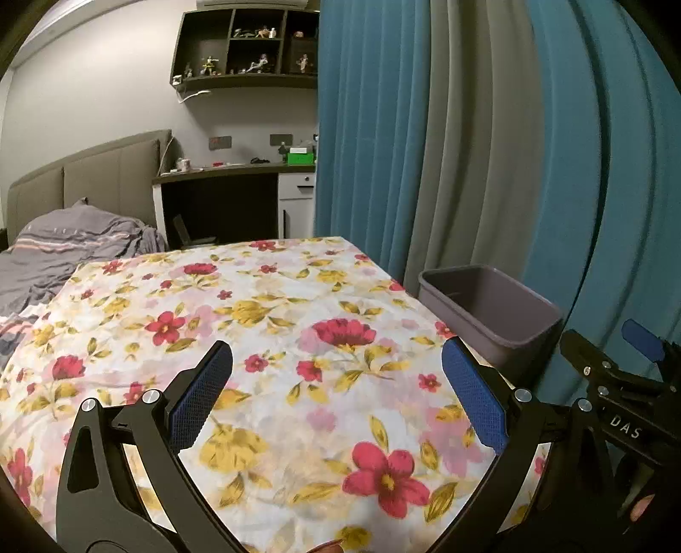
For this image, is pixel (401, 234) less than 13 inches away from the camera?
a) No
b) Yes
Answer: a
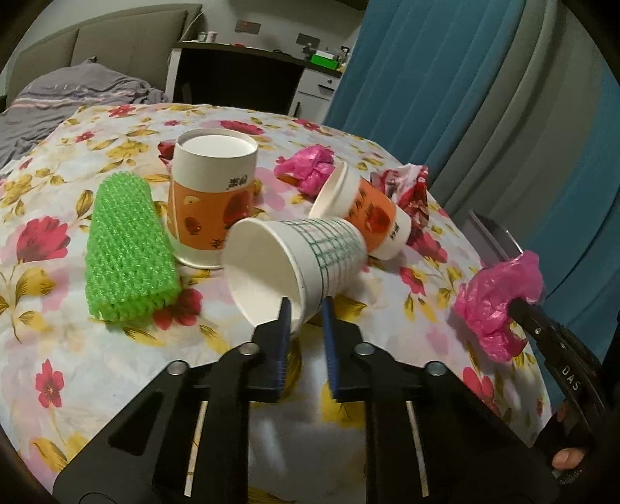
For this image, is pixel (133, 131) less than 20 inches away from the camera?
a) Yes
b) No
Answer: a
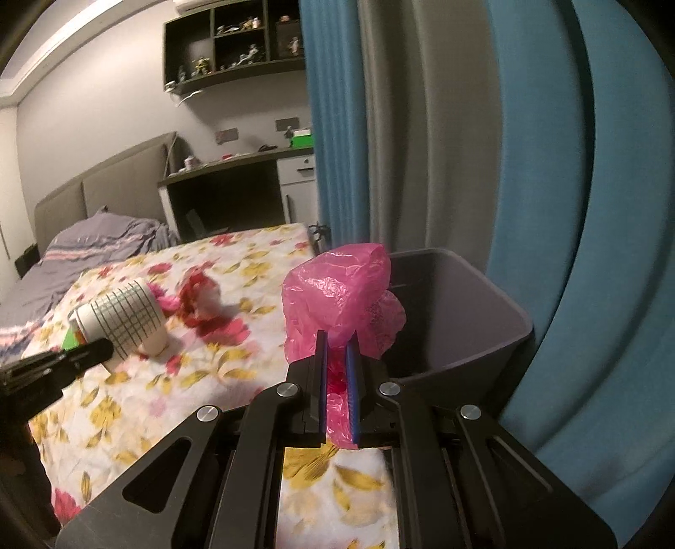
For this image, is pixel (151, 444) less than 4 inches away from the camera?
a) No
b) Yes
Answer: a
